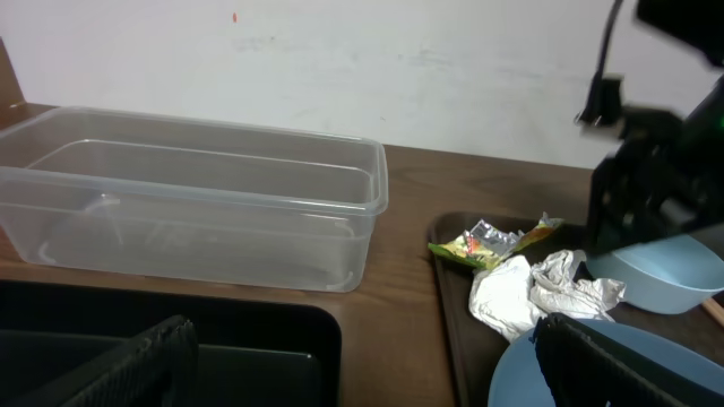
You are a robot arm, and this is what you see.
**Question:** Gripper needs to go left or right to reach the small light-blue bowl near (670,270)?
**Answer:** Right.

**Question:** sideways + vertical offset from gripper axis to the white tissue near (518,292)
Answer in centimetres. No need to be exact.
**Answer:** 13 cm to the right, 13 cm down.

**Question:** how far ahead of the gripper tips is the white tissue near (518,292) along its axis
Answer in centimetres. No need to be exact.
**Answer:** 18 cm.

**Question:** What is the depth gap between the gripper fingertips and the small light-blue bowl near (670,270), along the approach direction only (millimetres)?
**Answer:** 229 mm.

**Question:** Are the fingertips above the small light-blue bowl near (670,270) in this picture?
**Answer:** No.

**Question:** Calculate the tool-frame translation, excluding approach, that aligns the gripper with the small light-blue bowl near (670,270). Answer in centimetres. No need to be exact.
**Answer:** 31 cm to the right, 15 cm down.

